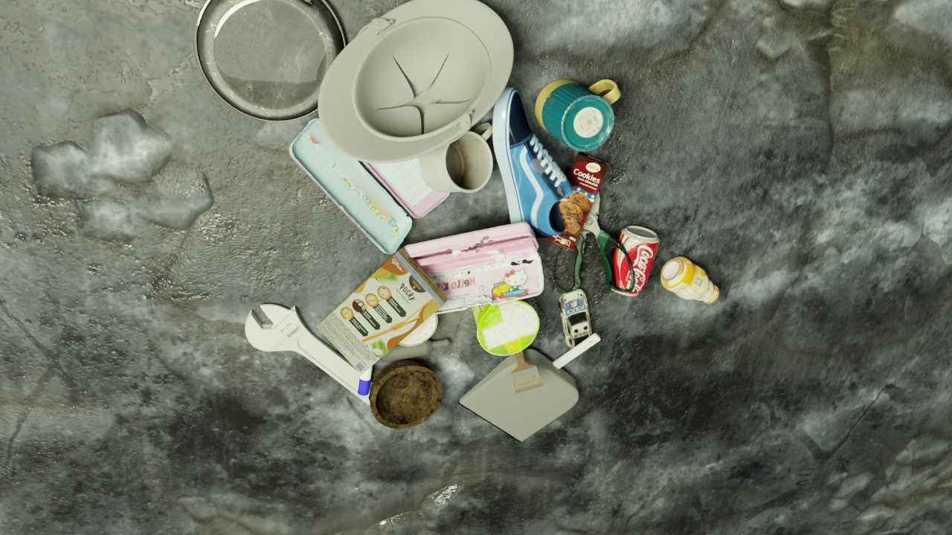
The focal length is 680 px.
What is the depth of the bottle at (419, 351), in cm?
111.6
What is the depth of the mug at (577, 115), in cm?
96.4
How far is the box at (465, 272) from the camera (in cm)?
100.5
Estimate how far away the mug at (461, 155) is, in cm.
96.4
